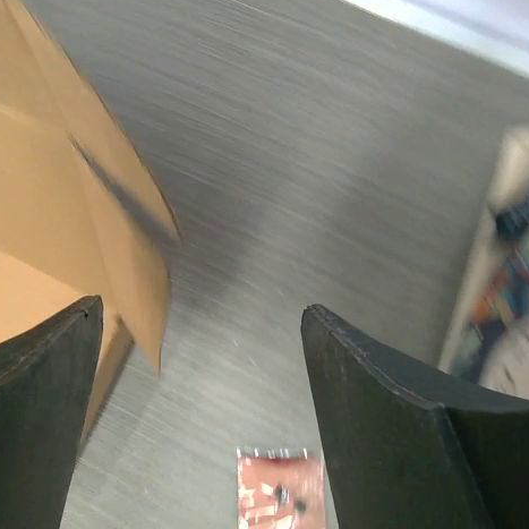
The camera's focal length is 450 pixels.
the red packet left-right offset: 6.2 centimeters right
